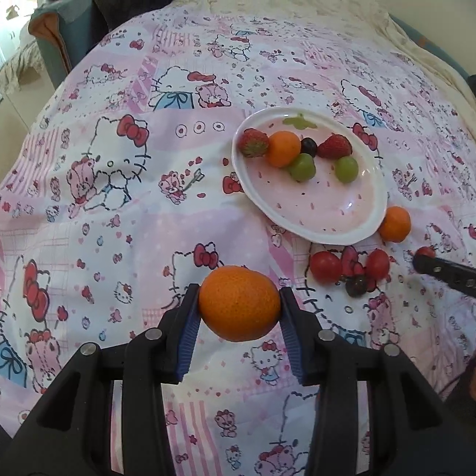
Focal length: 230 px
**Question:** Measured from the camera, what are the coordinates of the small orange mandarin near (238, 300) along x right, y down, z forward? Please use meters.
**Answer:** (0.000, 0.028, 0.095)

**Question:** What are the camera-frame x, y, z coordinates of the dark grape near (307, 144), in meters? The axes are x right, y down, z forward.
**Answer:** (0.086, -0.114, 0.260)

